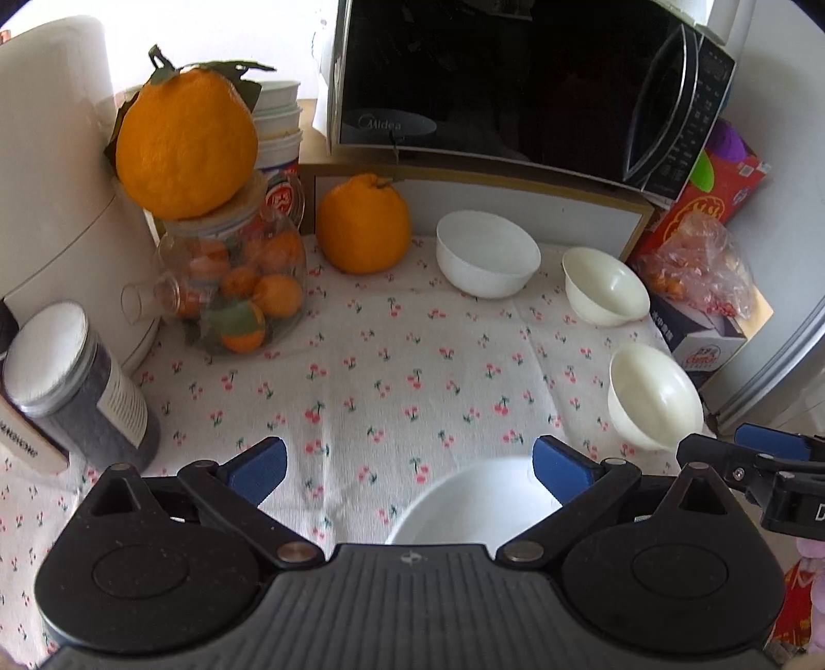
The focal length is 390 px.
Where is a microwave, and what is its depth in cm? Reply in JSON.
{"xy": [597, 89], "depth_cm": 29.1}
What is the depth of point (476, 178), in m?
0.408
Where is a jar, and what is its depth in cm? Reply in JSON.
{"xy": [233, 275], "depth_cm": 26.0}
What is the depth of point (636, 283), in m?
0.387
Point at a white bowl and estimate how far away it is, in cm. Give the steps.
Pixel: (485, 254)
Edge pixels: (436, 238), (533, 273)
Apparent size = sqrt((533 - 436)^2 + (273 - 238)^2) = 103 px
Physical size ≈ 10.5 cm
Depth = focal length * physical size / apparent size = 390 * 10.5 / 103 = 39.8 cm
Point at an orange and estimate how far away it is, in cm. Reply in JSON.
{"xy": [187, 140], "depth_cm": 15.7}
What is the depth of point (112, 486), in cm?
7.0
